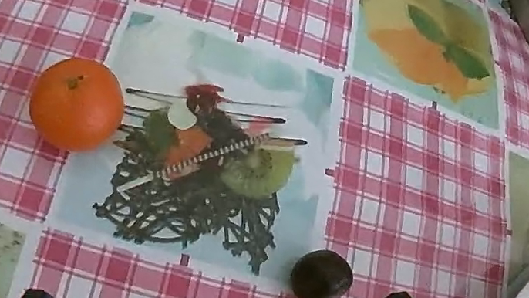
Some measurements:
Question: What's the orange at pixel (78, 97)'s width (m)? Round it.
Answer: Roughly 0.04 meters

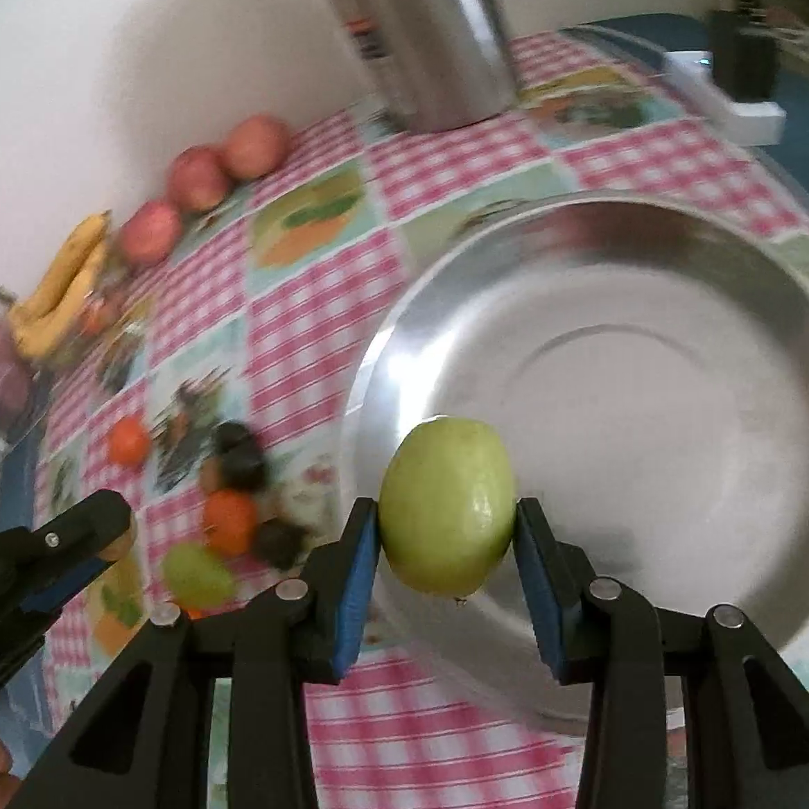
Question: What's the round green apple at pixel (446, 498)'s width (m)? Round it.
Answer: Roughly 0.04 meters

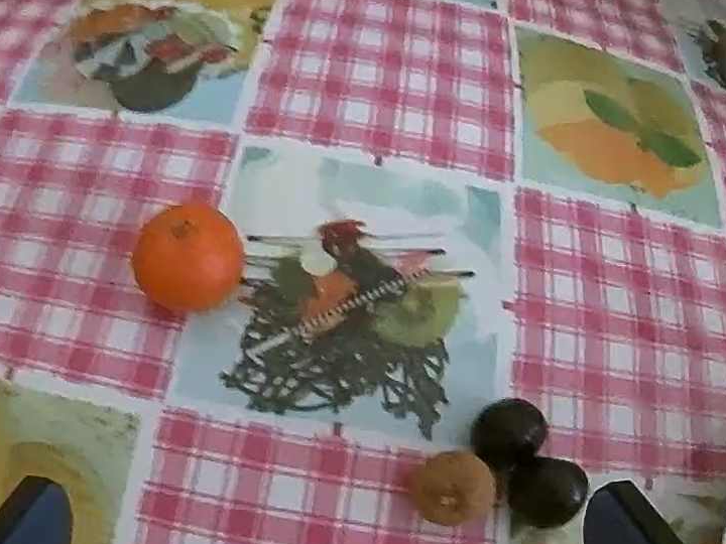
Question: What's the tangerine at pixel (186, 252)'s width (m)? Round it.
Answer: Roughly 0.04 meters

